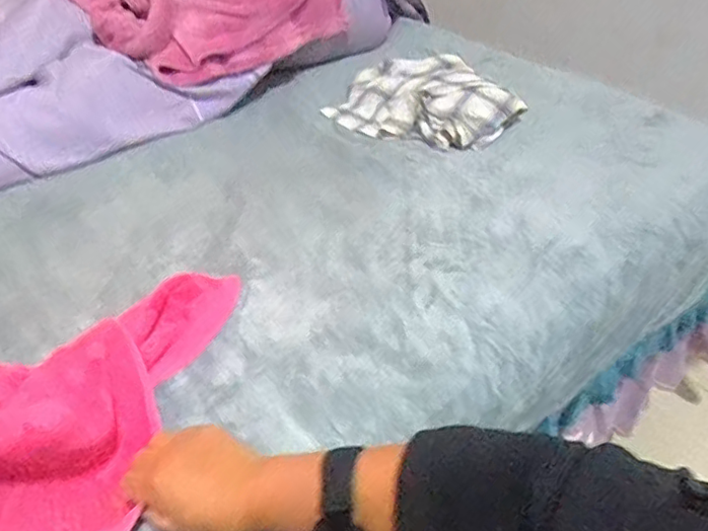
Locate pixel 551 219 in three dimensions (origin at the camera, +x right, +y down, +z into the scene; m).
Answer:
(0.241, -0.056, 0.737)

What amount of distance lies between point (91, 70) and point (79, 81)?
0.085ft

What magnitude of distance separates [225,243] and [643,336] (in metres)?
0.54

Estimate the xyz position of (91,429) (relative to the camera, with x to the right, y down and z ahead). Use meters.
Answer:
(-0.204, 0.127, 0.469)

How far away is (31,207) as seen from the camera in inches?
32.99

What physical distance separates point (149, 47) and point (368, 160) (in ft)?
1.29

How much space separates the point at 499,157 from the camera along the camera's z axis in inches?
34.43

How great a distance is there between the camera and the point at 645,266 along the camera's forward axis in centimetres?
69.9

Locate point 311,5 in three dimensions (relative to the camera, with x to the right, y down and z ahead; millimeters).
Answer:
(-73, -452, 1050)

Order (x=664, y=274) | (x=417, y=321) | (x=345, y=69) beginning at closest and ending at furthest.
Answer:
(x=417, y=321), (x=664, y=274), (x=345, y=69)

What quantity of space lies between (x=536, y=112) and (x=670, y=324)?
0.38 meters

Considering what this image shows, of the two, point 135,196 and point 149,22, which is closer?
point 135,196

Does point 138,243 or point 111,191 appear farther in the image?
point 111,191

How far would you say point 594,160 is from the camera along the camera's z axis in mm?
849

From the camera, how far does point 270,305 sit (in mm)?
663

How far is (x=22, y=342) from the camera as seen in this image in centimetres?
65.1

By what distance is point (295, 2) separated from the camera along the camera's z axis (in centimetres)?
103.3

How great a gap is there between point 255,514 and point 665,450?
108.0cm

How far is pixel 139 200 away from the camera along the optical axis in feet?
2.76

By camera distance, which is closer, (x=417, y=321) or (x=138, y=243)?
(x=417, y=321)

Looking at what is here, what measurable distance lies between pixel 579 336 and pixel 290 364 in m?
0.32

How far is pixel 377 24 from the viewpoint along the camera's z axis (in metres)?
1.14

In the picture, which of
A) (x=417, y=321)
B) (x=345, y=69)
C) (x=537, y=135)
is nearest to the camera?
(x=417, y=321)
